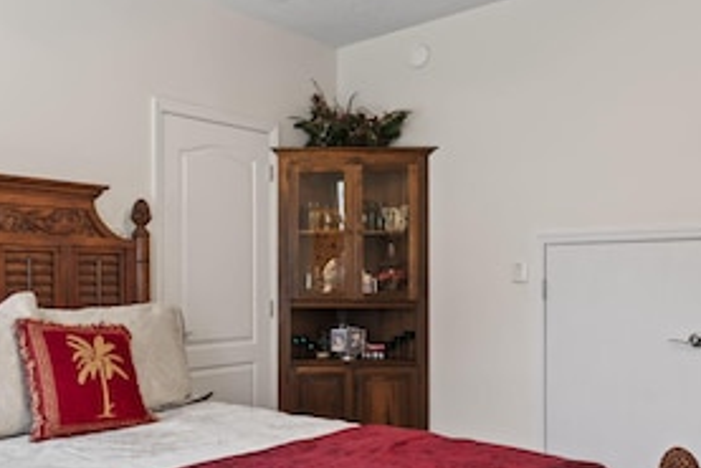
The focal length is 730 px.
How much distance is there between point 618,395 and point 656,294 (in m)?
0.56

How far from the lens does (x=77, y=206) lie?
3303 millimetres

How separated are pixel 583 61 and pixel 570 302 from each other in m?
1.30

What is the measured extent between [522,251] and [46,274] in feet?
8.87

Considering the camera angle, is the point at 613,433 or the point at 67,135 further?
the point at 613,433

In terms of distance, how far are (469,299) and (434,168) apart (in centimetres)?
85

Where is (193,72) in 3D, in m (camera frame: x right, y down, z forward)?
(-0.90, -0.90, 4.08)

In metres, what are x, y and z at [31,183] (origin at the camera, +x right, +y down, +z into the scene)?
(-1.44, -0.23, 3.08)

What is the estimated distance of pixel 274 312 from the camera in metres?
4.48

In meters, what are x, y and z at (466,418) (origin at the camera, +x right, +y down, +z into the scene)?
(0.66, 1.14, 4.57)

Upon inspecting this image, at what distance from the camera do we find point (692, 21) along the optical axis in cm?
412

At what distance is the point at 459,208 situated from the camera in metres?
4.72

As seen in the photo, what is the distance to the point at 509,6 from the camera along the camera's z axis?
4597 mm

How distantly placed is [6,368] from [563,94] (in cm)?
335

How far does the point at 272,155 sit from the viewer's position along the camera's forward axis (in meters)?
4.58

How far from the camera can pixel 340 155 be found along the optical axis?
461 cm

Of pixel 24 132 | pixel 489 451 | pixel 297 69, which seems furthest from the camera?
pixel 297 69

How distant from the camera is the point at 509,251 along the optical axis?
453 centimetres

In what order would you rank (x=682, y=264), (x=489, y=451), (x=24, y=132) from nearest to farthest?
(x=489, y=451) < (x=24, y=132) < (x=682, y=264)

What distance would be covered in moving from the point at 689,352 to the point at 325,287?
192 cm

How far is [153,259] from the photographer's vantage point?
3720mm

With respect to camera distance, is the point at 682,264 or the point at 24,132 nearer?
the point at 24,132

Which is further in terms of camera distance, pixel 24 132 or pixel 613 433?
pixel 613 433
